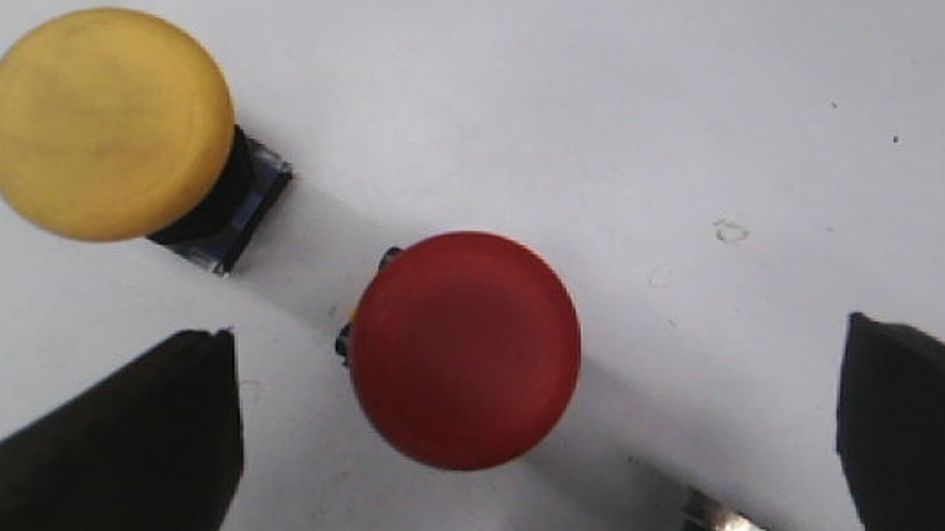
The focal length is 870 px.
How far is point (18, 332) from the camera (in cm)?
20.1
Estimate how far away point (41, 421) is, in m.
0.077
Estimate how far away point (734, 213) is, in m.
0.235
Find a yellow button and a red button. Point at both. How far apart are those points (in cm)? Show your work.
Yellow button: pixel (105, 116), depth ~ 14.0 cm
Red button: pixel (464, 340), depth ~ 14.4 cm
Difference in the image plane ~ 6.8 cm
Depth difference = 14.4 - 14.0 = 0.4 cm
Distance = sqrt(difference in the image plane**2 + depth difference**2) = sqrt(6.8**2 + 0.4**2) = 6.8 cm
